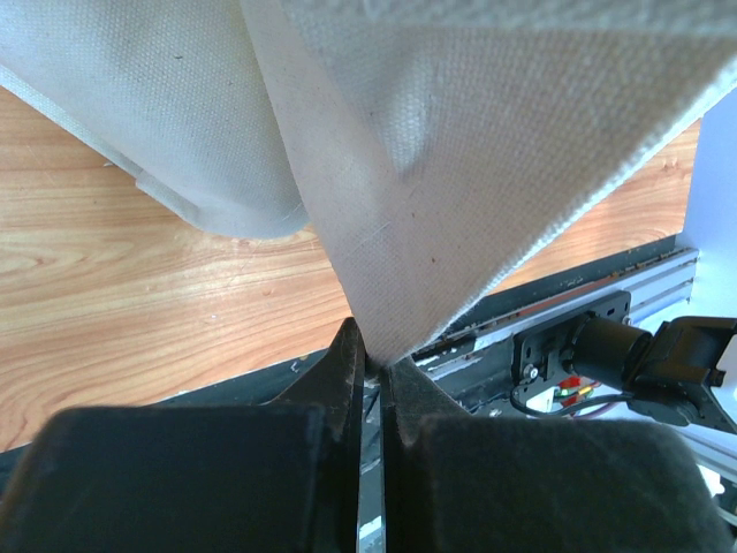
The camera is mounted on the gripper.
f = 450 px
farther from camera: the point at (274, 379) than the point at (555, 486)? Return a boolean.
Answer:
true
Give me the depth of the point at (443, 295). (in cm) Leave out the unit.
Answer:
10.4
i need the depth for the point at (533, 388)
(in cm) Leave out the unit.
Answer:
42.9
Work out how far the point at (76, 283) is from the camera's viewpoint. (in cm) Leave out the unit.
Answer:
19.4
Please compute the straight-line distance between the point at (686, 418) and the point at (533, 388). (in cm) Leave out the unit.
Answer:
12.3
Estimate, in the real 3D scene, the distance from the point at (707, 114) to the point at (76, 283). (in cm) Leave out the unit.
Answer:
72.0
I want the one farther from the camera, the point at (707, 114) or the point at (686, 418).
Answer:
point at (707, 114)
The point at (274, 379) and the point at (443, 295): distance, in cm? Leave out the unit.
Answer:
19.0
